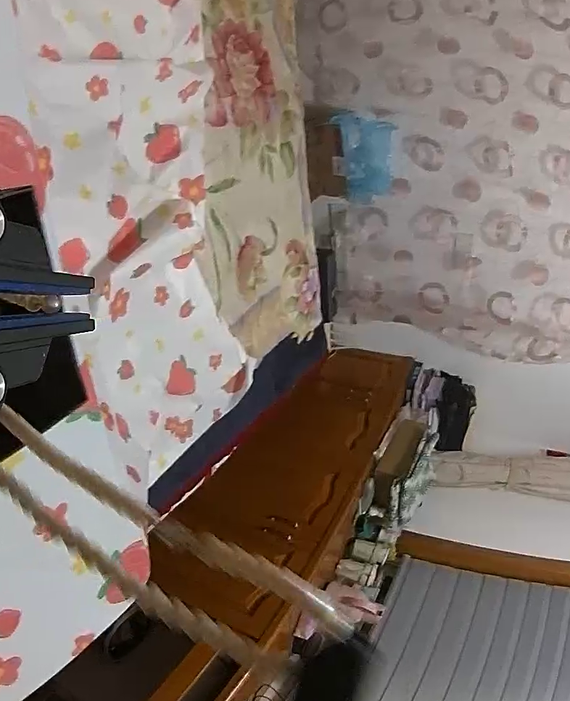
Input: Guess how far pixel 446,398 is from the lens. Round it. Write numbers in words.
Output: Eighty-one inches.
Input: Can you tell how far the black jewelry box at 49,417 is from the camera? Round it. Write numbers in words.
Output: Nine inches.
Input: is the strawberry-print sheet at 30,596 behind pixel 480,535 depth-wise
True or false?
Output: False.
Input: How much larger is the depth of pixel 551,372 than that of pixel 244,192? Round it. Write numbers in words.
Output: Thirty-seven inches.
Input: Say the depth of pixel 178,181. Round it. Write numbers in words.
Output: Twenty-eight inches.
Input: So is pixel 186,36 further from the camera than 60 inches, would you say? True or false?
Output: False.
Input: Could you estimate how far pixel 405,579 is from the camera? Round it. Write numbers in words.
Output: Sixty-eight inches.
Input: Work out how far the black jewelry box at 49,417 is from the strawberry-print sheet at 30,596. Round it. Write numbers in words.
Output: Eight inches.
